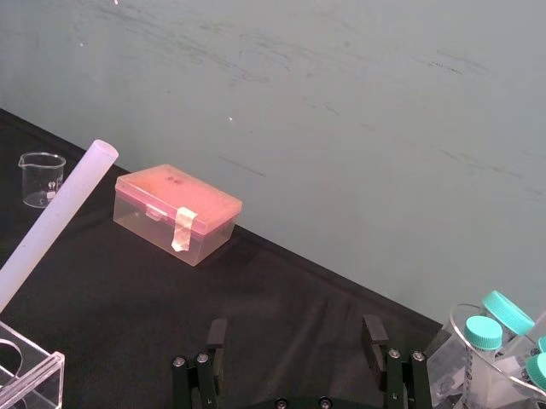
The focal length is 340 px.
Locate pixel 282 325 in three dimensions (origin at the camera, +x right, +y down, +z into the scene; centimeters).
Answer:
(0.6, 11.2, 32.2)

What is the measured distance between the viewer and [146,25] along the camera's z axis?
70.4cm

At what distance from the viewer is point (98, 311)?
27.1 centimetres

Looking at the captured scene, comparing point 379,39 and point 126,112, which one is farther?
point 126,112

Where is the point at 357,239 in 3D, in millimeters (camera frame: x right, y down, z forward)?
(168, 61, 702)

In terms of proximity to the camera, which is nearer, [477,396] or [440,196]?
[477,396]

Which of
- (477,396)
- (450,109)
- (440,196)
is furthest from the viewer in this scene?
(440,196)

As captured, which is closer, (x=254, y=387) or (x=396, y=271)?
(x=254, y=387)

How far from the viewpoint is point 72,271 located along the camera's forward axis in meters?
0.298

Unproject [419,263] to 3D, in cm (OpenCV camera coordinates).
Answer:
(28.8, 10.9, 67.4)

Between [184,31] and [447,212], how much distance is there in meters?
0.630

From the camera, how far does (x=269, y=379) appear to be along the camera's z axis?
0.878 ft

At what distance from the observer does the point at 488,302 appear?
0.254m

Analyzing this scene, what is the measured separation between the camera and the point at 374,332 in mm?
160

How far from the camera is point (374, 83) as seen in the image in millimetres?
597

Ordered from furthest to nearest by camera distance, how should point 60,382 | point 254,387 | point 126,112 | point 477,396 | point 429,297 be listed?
point 126,112, point 429,297, point 254,387, point 477,396, point 60,382

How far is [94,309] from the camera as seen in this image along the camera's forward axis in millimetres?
271

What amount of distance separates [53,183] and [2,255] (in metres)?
0.091

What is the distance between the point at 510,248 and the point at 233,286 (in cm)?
54.0

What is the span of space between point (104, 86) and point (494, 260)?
0.920 metres

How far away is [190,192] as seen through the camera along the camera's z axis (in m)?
0.380

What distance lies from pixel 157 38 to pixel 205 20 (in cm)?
12.1

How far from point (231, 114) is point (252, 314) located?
1.621 feet
